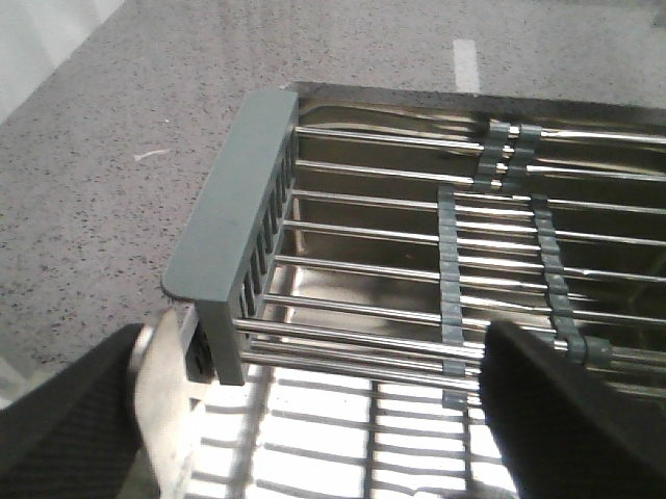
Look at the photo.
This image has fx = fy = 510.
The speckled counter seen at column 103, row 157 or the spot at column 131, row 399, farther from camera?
The speckled counter seen at column 103, row 157
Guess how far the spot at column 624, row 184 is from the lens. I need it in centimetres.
Approx. 38 centimetres
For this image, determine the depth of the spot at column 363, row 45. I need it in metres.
Approx. 0.42 metres
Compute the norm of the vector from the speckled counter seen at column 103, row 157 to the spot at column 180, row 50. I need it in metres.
Approx. 0.14 metres
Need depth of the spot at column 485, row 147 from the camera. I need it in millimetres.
Approx. 369 millimetres
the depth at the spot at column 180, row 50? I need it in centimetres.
Approx. 41 centimetres
